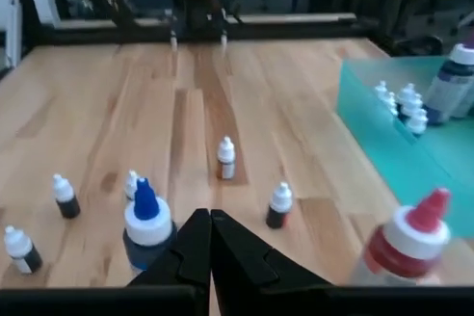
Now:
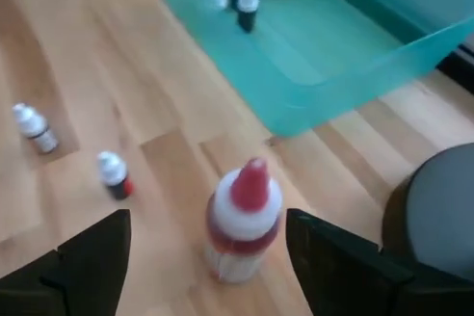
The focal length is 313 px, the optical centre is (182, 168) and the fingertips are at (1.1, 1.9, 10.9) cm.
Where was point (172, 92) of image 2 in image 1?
[331, 172]
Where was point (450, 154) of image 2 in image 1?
out of view
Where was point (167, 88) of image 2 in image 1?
[326, 168]
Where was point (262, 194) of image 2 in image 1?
[439, 219]
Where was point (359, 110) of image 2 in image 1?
out of view
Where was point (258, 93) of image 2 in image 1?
[415, 190]
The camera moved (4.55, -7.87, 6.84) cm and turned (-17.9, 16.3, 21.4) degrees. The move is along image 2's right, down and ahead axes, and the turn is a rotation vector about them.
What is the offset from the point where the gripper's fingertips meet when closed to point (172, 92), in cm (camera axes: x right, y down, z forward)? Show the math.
Same point in image 1: (331, 172)
Lens distortion: small
Without the rotation = (331, 172) rotated by (17.9, -16.3, -21.4) degrees = (213, 38)
Parallax in y = 38 − 92 = -54 px
Pixels from centre = 38 − 168 = -130 px
Depth = (focal length × move down − pixels from centre × move ahead) ÷ parallax = (313 × (-7.87) − (-130) × 6.84) ÷ (-54) = (-2463.31 − (-889.2)) ÷ (-54) = -1574.11 ÷ (-54) = 29.2 cm
Right of the camera = (x − centre x) × depth ÷ focal length = (172 − 182) × 29.2 ÷ 313 = -0.9 cm
Down from the camera = (y − centre y) × depth ÷ focal length = (92 − 168) × 29.2 ÷ 313 = -7.1 cm
Offset = (right, down, depth) − fingertips = (-0.9, -7.1, 29.2) − (1.1, 1.9, 10.9) = (-2.0, -9.0, 18.3) cm
Between the fingers? no
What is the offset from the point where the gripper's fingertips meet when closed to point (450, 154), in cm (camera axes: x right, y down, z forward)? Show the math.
Same point in image 1: out of view, so can't triangulate
Estimated depth ≈ 21.3 cm
Right of the camera ≈ 18.5 cm
Down from the camera ≈ -1.0 cm
Offset = (right, down, depth) − fingertips = (18.5, -1.0, 21.3) − (1.1, 1.9, 10.9) = (17.4, -2.9, 10.4) cm
Between the fingers? no
